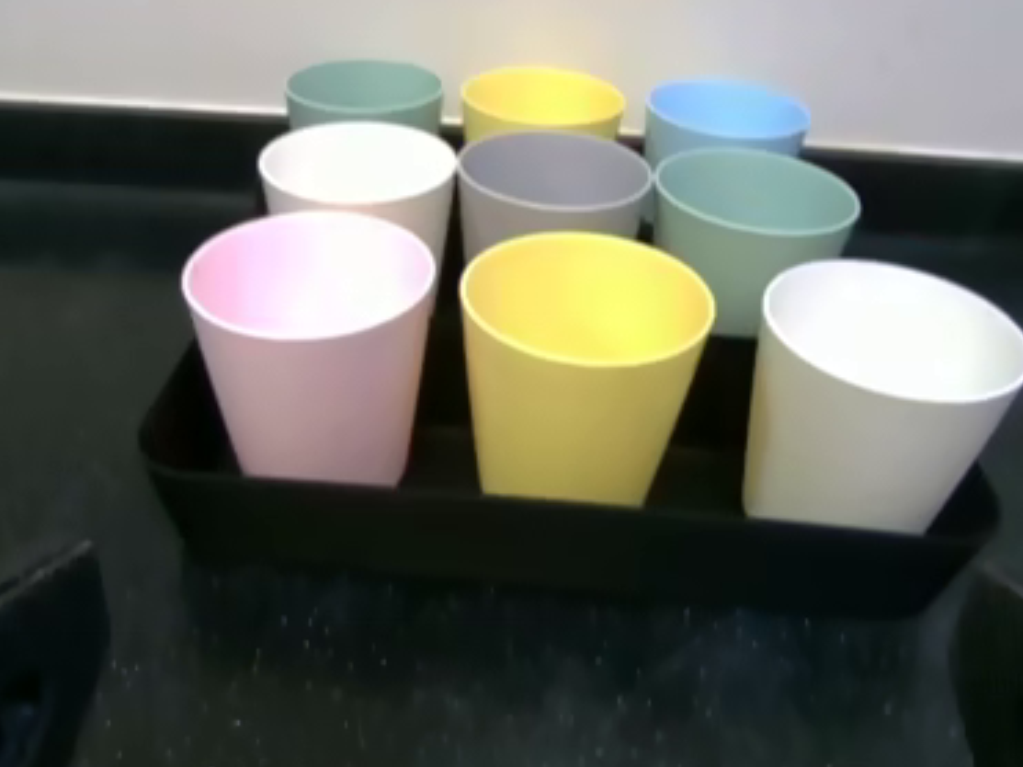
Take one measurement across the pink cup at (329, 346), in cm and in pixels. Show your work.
Actual span: about 6.7 cm
Opposite edges: (197, 337), (423, 353)
Span in the image = sqrt((423 - 197)^2 + (353 - 337)^2) = 227 px
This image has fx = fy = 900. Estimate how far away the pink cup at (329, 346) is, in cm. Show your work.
Distance from the camera = focal length * actual span / span in the image = 900 * 6.7 / 227 = 26.6 cm
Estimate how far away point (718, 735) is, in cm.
24.4
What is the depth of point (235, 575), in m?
0.285
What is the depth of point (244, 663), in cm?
25.8
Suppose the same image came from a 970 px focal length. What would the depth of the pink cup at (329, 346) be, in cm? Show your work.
Distance from the camera = focal length * actual span / span in the image = 970 * 6.7 / 227 = 28.6 cm
